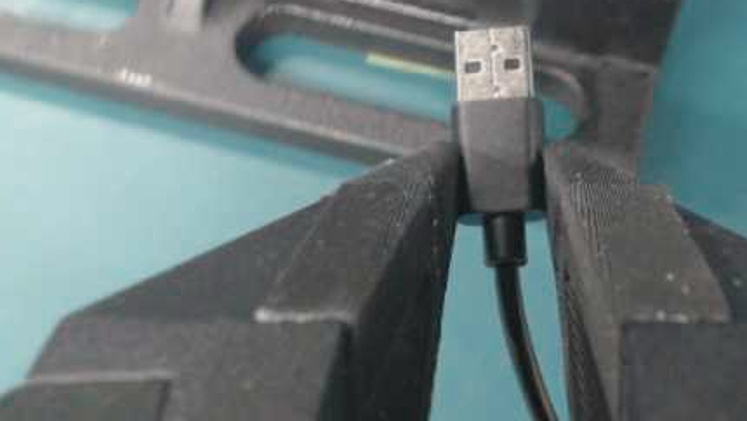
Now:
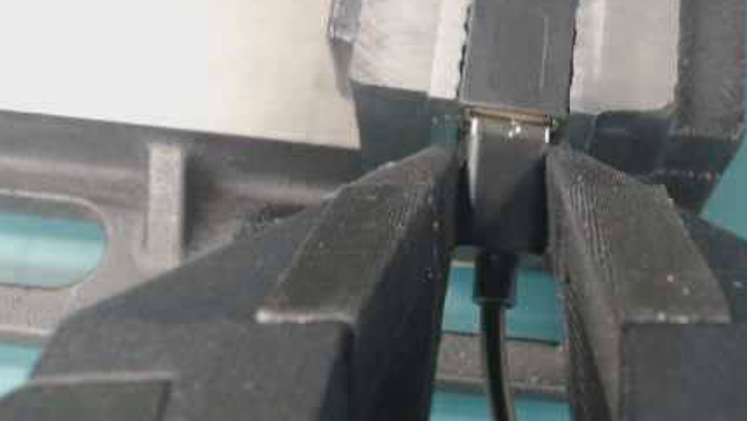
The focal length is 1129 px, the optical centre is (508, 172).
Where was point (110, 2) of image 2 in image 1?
out of view
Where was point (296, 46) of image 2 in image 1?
out of view
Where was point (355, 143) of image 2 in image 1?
out of view
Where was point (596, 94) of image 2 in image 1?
out of view
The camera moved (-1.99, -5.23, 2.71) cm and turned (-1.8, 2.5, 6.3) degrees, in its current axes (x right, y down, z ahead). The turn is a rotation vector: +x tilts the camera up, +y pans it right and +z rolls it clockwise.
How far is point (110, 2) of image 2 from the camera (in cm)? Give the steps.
In image 1: out of view, so can't triangulate
Estimated depth ≈ 22.8 cm
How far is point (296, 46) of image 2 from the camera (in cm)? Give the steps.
In image 1: out of view, so can't triangulate
Estimated depth ≈ 23.0 cm
